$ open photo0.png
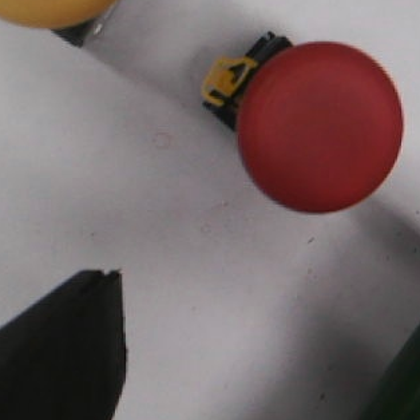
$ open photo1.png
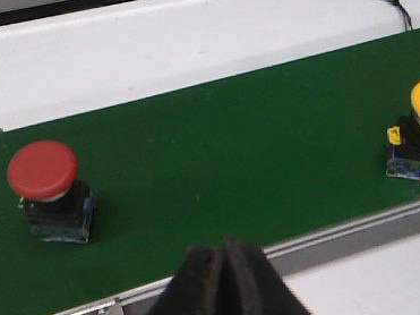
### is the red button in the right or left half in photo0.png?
right

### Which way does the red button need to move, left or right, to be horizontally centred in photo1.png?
right

